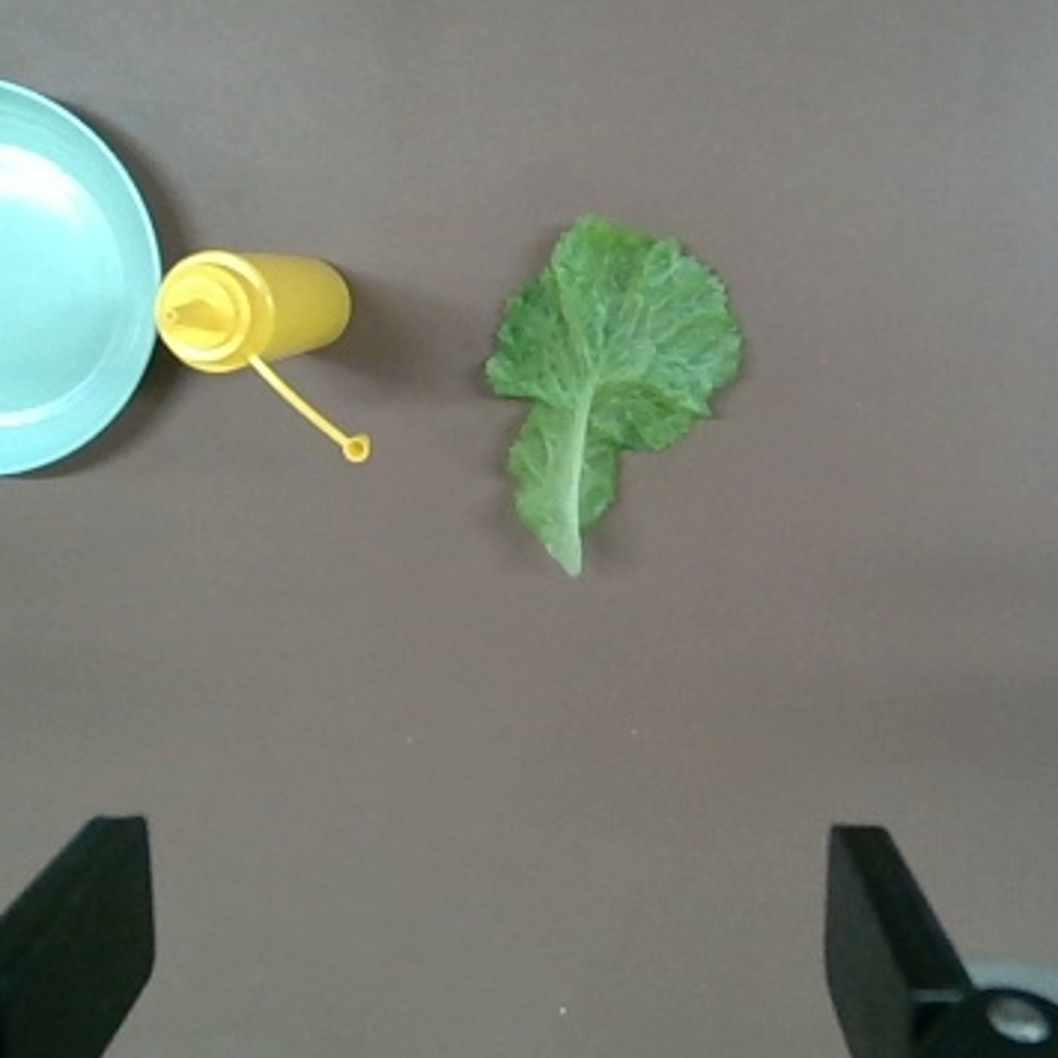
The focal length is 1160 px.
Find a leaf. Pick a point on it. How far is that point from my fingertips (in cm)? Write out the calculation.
Where the fingertips would meet: pixel (500, 851), depth ≈ 16.4 cm
Leaf: pixel (618, 350), depth ≈ 57.3 cm
Forward = object depth - fingertip depth = 57.3 - 16.4 = 40.9 cm
Right of the fingertips ≈ 3.2 cm
Down from the fingertips ≈ -10.0 cm
Total distance = √(forward² + right² + down²) = √(40.9² + 3.2² + (-10.0)²) = 42.2 cm
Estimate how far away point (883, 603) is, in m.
0.60
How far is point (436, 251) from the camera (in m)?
0.59
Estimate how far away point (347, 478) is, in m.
0.60
